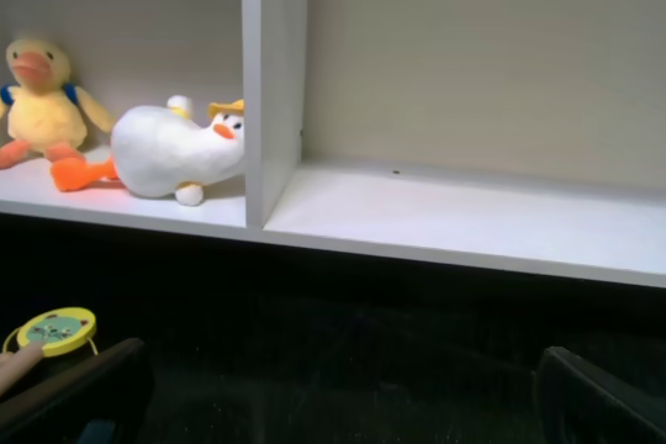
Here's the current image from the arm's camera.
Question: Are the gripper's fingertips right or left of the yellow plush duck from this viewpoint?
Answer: right

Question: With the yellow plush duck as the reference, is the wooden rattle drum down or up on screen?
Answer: down

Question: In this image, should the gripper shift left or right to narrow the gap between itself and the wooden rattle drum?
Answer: left

